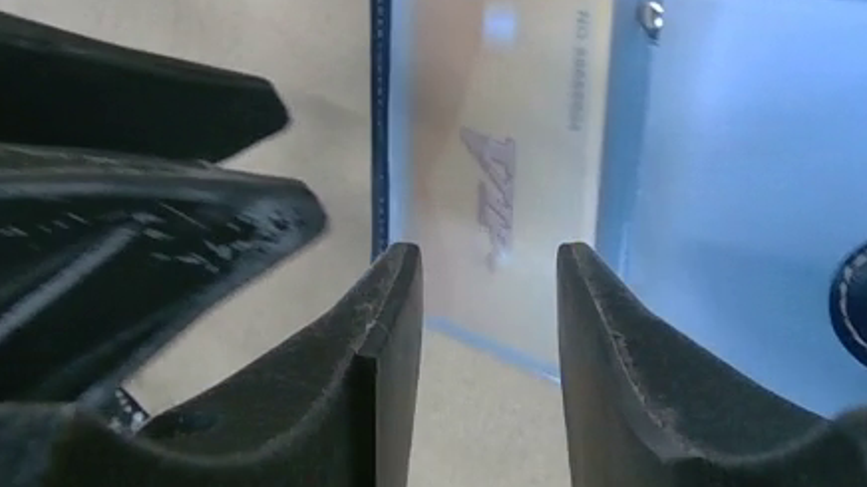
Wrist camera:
Question: Does dragging the card holder seen at (800,118) leftward take it away from the middle of the image?
Answer: No

Question: If the image were rotated by four quarter turns, would the card holder seen at (800,118) sit on the left or right?
Answer: Right

